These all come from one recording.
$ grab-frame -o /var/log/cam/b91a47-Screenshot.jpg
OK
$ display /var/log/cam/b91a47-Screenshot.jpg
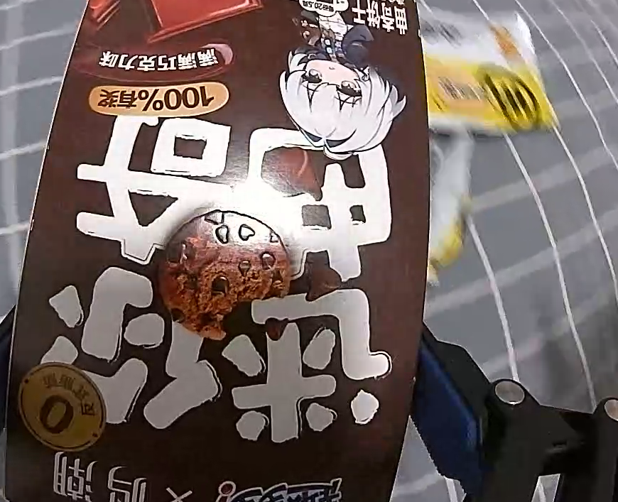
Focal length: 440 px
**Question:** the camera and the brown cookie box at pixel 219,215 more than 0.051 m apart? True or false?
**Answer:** True.

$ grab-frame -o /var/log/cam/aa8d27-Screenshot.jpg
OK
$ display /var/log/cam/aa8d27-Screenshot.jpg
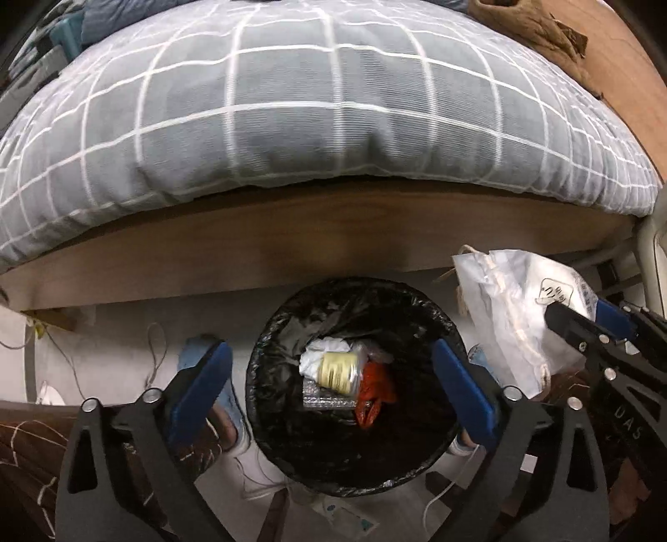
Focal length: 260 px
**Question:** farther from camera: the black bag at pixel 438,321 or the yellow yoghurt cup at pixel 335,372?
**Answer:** The yellow yoghurt cup.

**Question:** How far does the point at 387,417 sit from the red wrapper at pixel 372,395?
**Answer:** 0.053 m.

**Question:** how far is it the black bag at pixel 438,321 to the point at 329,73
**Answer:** 0.298 m.

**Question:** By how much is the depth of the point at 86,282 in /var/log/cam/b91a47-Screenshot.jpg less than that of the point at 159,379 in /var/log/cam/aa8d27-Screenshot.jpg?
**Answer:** 0.392 m.

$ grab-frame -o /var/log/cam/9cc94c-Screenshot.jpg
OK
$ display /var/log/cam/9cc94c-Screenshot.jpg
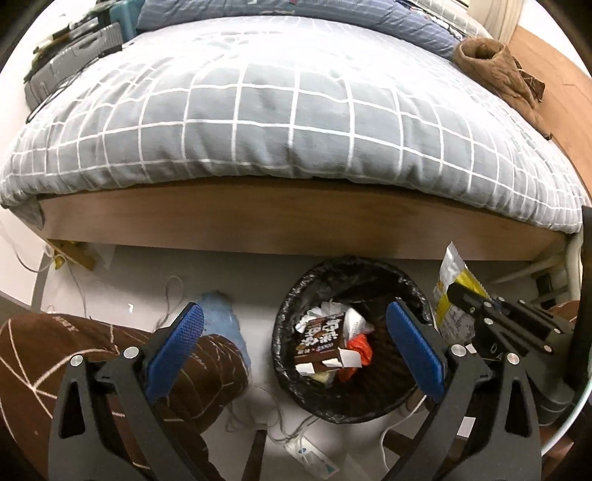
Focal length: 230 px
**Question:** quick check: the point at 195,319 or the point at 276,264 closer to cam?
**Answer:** The point at 195,319.

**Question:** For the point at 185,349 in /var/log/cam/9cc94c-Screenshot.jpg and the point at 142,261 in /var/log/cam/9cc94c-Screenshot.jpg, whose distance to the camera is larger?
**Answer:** The point at 142,261 in /var/log/cam/9cc94c-Screenshot.jpg.

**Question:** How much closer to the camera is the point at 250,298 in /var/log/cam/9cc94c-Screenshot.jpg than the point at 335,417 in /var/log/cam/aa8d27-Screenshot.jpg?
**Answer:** 0.072 m.

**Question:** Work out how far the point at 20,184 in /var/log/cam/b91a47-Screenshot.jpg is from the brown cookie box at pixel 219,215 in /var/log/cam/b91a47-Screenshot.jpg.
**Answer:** 0.074 m.

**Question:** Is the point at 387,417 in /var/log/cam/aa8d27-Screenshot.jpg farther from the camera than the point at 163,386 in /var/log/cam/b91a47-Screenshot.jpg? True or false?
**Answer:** True.

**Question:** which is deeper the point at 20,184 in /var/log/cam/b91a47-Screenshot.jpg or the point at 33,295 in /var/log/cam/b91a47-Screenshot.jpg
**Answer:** The point at 20,184 in /var/log/cam/b91a47-Screenshot.jpg.

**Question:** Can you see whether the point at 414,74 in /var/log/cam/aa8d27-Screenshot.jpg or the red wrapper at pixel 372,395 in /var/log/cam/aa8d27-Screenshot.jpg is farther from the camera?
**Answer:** The red wrapper at pixel 372,395 in /var/log/cam/aa8d27-Screenshot.jpg.

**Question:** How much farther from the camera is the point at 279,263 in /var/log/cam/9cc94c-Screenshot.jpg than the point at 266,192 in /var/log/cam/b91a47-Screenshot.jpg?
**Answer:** 0.318 m.

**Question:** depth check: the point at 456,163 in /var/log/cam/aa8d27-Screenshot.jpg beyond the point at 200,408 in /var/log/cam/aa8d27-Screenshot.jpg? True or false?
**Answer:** True.

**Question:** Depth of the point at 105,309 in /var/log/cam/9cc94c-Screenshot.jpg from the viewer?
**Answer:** 0.352 m.

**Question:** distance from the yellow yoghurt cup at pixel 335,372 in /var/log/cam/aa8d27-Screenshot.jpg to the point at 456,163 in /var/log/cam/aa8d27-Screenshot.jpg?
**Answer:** 0.407 m.

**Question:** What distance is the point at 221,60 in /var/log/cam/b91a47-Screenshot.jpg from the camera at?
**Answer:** 0.086 m.

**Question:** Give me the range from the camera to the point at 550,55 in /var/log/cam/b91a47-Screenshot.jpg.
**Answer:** 0.186 m.

